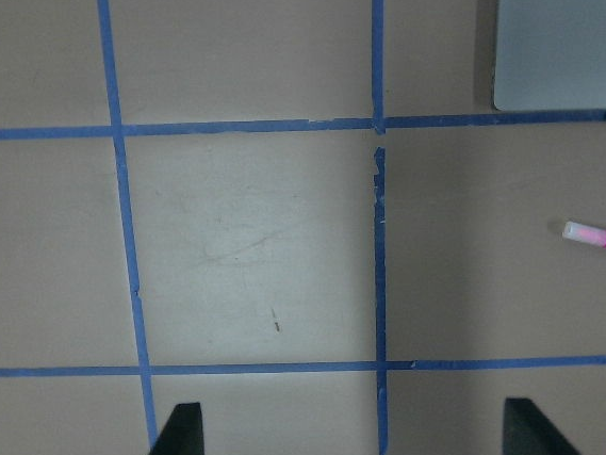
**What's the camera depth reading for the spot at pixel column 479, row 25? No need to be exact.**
42 centimeters

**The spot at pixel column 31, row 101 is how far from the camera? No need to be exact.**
46 centimeters

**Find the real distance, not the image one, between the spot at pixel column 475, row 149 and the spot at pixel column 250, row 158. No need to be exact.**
21 centimeters

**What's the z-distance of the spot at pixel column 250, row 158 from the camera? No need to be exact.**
46 centimeters

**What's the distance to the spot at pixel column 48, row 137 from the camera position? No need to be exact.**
46 centimeters

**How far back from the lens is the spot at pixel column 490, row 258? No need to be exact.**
47 centimeters

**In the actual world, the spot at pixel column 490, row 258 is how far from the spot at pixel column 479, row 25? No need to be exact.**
21 centimeters

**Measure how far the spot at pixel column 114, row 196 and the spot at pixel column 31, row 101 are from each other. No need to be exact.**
11 centimeters

